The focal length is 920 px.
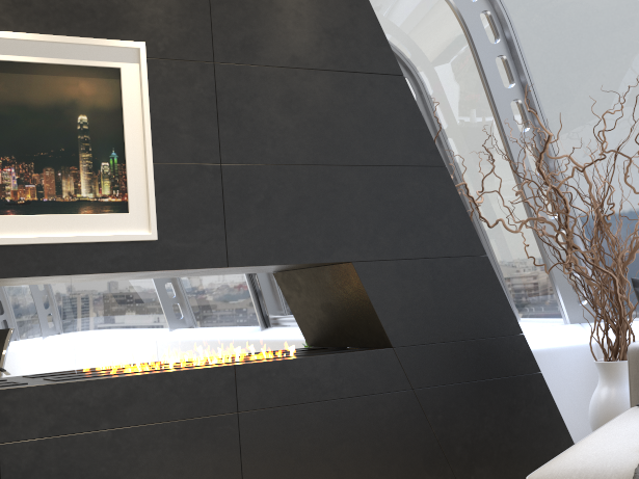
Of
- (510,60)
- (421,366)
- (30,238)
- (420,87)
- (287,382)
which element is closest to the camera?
(30,238)

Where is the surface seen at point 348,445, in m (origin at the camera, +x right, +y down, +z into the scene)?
(0.12, 0.90, 4.04)

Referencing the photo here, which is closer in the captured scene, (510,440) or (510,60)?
(510,440)

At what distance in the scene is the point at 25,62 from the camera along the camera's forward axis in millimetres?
3439

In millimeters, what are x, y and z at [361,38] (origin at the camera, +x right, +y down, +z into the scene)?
(191, -931, 4287)

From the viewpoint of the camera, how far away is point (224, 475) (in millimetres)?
3716

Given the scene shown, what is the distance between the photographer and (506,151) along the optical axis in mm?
5791

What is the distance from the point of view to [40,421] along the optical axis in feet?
11.0

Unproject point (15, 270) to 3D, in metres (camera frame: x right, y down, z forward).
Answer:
(-1.13, 0.12, 3.35)

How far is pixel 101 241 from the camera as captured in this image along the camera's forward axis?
3.52m

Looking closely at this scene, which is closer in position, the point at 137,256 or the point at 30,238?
the point at 30,238

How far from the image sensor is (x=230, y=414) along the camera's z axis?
12.3ft

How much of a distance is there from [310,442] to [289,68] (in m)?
1.63

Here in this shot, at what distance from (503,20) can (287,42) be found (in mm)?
2382

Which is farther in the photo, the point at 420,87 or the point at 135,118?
the point at 420,87

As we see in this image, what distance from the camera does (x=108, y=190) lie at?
11.7 ft

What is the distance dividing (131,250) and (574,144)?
3423 millimetres

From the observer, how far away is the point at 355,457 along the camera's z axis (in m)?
4.05

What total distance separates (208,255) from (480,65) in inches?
112

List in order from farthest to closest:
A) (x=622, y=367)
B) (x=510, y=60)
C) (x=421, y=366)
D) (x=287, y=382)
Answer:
(x=510, y=60), (x=622, y=367), (x=421, y=366), (x=287, y=382)

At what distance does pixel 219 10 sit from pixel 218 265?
109 centimetres

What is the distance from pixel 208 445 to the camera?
369 centimetres

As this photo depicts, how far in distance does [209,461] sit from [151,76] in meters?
1.58
